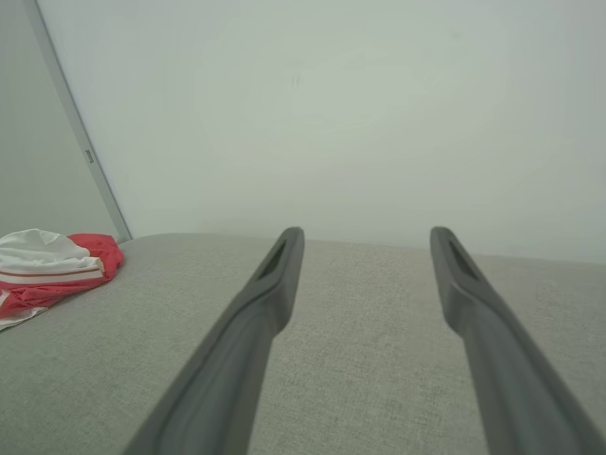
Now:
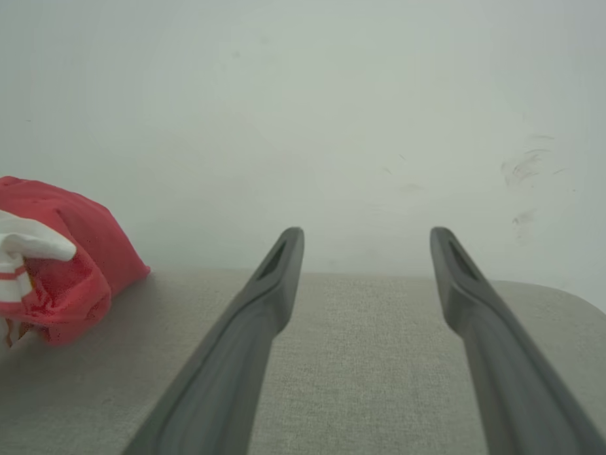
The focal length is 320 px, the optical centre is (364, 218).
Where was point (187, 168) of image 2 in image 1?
[382, 162]
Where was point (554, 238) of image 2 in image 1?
out of view
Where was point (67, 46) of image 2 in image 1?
[292, 70]
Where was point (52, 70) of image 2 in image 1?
[281, 91]
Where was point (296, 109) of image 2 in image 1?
[485, 98]
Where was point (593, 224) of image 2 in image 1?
out of view
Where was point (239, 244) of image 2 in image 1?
[423, 229]
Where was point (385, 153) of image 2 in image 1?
[583, 133]
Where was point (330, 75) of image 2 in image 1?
[523, 60]
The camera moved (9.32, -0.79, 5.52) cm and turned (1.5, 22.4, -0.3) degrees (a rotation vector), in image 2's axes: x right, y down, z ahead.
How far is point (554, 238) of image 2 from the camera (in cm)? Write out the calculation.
Match in image 1: out of view, so can't triangulate
Depth by eye ≈ 58.6 cm
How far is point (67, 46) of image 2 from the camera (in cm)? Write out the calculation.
Match in image 1: (292, 70)
Lens distortion: too large to triangulate
Depth by eye ≈ 46.7 cm
